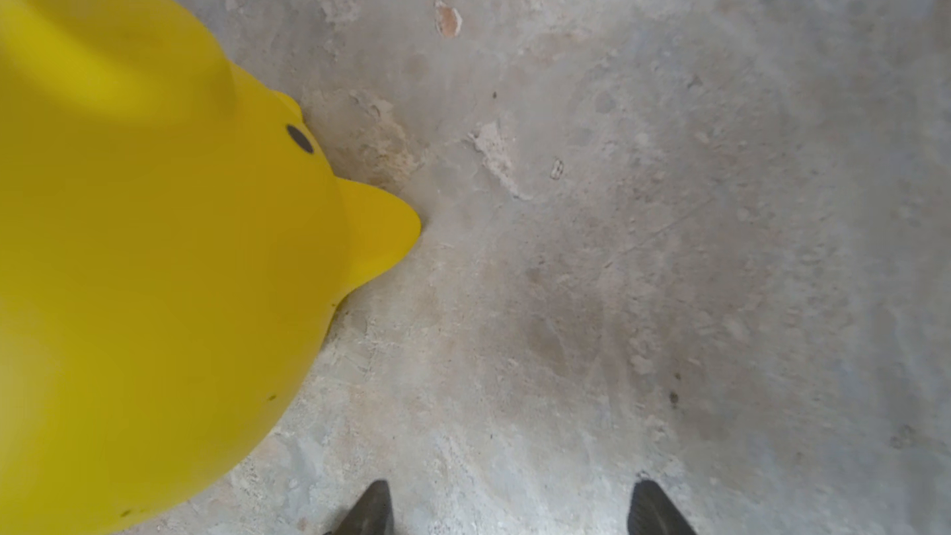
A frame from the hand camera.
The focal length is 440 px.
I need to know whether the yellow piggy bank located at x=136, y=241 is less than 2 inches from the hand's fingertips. No.
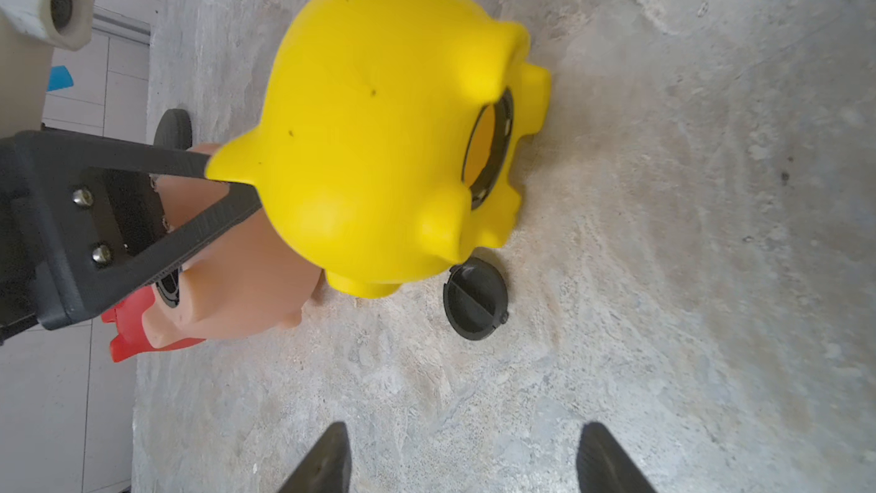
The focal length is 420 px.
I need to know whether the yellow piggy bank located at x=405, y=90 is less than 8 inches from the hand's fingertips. Yes.
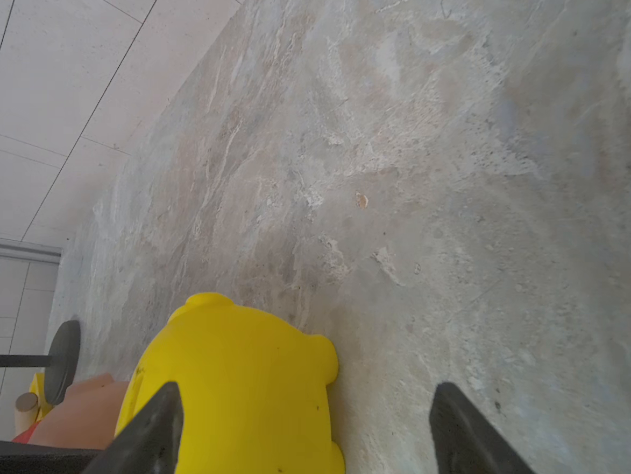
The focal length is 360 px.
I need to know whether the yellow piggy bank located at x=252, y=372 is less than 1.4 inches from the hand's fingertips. No.
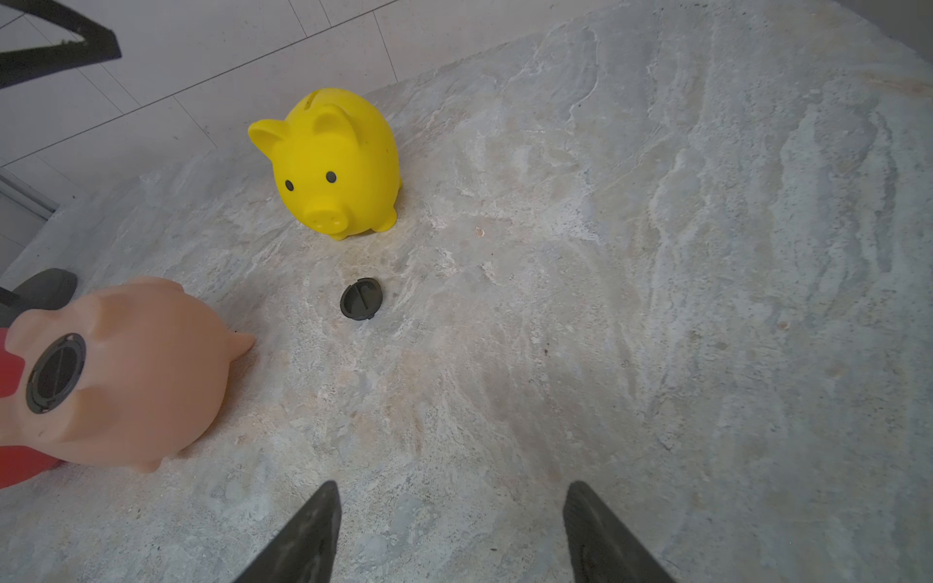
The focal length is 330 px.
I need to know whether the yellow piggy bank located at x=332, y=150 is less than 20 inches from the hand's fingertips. Yes.
